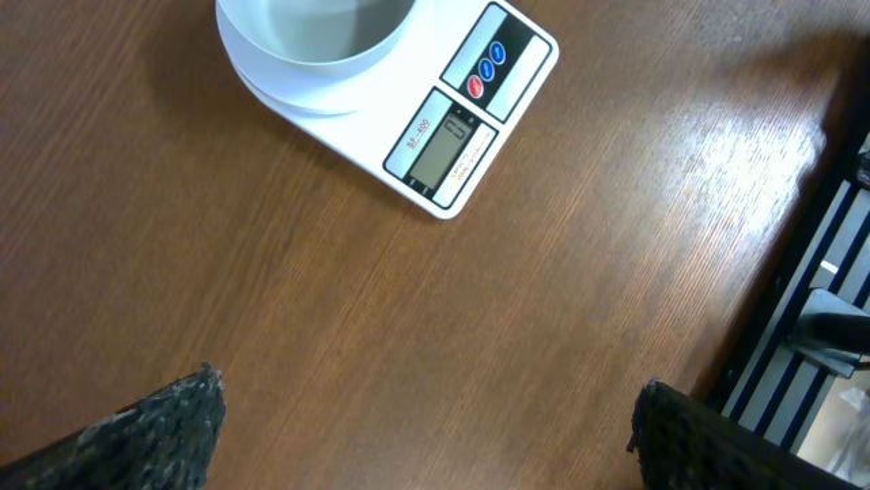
tool-frame move to the scale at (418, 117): 1 centimetre to the left; 2 centimetres up; 24 centimetres forward.
offset from gripper axis to the display: 1 centimetre to the right; 0 centimetres up.
forward end effector travel left to the display: 24 centimetres.
